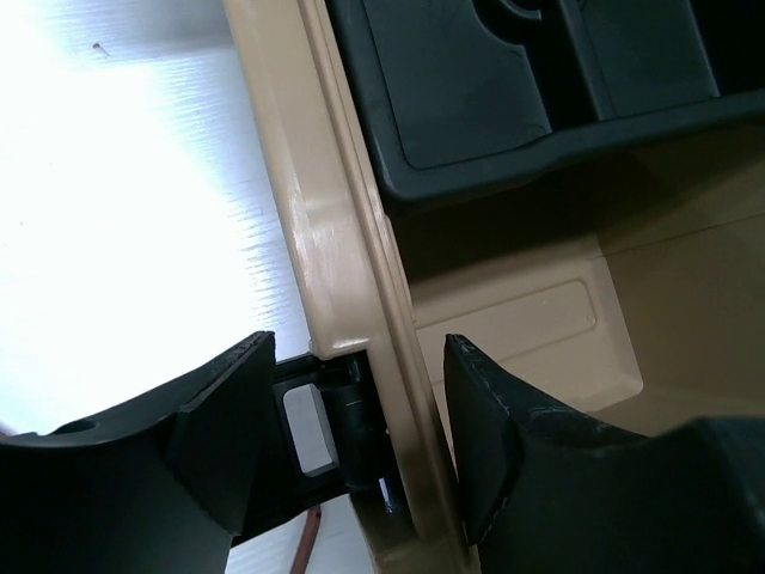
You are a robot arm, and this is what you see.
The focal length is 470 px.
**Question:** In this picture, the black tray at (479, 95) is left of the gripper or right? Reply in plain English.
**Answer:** I'd say right.

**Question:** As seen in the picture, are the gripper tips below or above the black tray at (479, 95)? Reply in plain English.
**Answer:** The gripper tips appear below the black tray at (479, 95) in the picture.

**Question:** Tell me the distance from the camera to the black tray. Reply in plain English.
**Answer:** Approximately 18.1 cm.

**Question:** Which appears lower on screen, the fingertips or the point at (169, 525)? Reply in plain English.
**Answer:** In the image, the point at (169, 525) appears lower than the fingertips.

